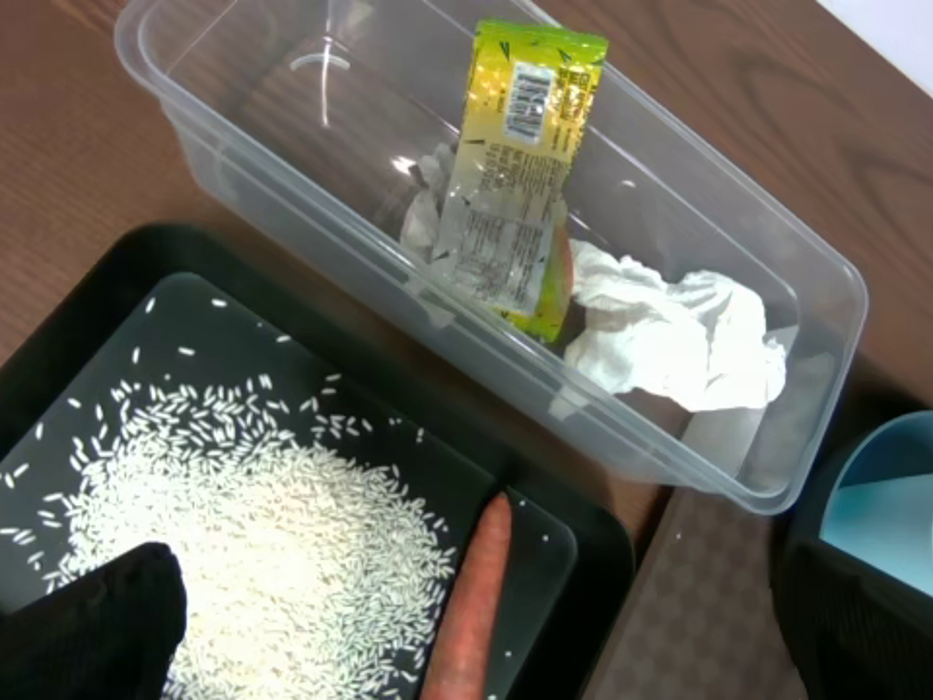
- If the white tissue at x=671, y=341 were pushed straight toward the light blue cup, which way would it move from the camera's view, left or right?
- right
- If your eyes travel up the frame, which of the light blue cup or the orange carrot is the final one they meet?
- the light blue cup
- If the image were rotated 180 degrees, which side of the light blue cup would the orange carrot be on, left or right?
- right
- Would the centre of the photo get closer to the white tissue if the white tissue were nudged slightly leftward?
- yes
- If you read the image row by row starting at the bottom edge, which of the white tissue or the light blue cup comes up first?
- the light blue cup
